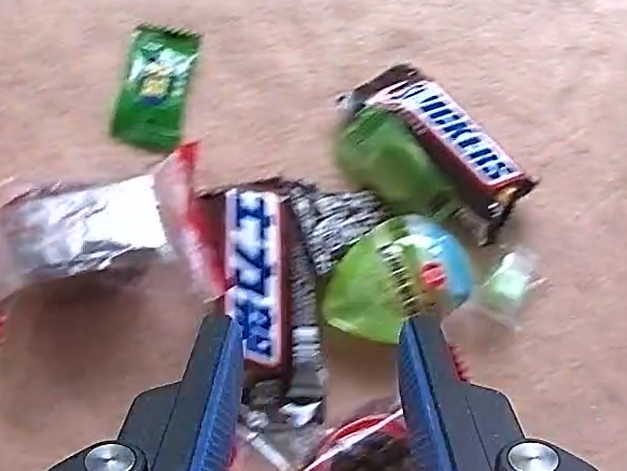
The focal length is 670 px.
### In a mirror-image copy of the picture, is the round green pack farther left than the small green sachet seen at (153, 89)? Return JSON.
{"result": "yes"}

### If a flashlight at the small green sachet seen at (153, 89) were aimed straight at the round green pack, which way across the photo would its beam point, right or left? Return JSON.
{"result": "right"}

